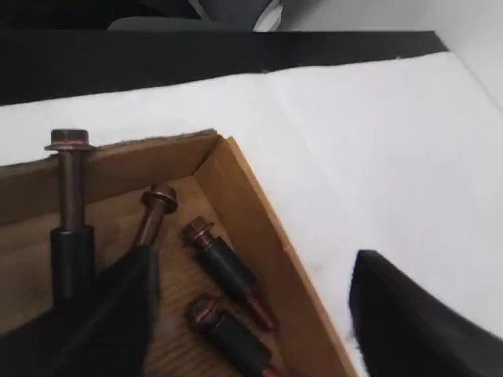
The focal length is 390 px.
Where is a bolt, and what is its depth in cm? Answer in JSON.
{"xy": [71, 143], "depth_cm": 17.2}
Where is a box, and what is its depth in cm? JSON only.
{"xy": [203, 165], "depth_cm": 24.0}
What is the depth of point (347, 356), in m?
0.20
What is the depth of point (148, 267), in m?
0.10
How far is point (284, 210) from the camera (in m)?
0.28
